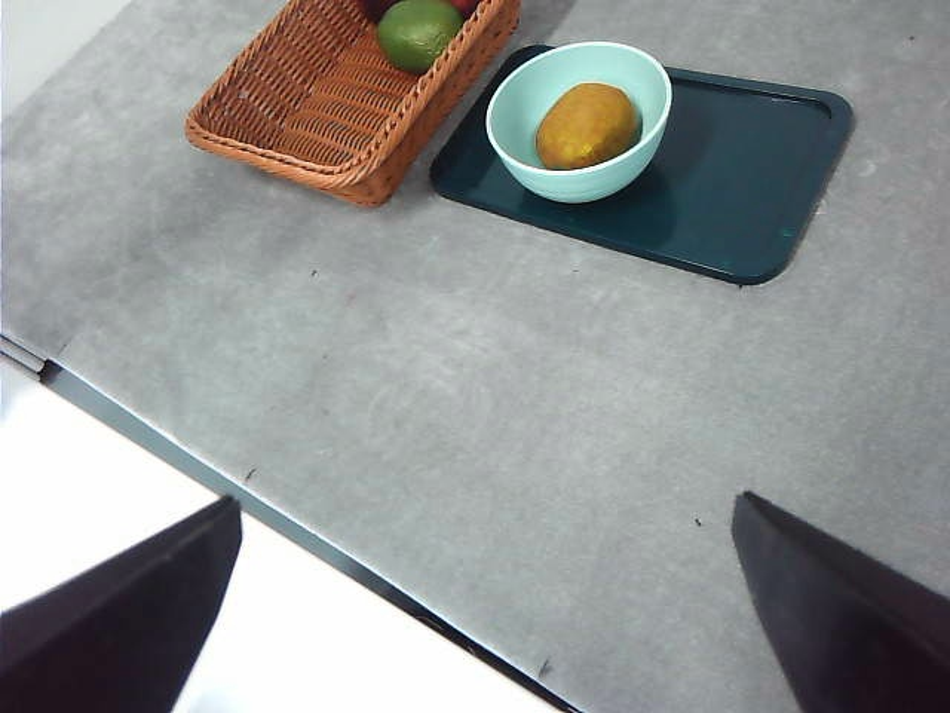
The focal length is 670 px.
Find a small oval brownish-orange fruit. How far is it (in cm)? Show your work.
Pixel: (588, 124)
Opposite edges: (537, 130), (638, 120)
Size in the image = sqrt((638 - 537)^2 + (130 - 120)^2) = 101 px
True size ≈ 6.7 cm
Distance from the camera = focal length * true size / size in the image = 670 * 6.7 / 101 = 44.4 cm
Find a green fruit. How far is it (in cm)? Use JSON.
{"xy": [417, 30], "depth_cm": 51.8}
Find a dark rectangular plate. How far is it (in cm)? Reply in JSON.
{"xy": [741, 177], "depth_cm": 44.3}
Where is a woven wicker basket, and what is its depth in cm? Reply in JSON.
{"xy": [333, 112], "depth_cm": 57.1}
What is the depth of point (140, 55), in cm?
71.1
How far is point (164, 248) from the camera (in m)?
0.553
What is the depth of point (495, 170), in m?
0.503
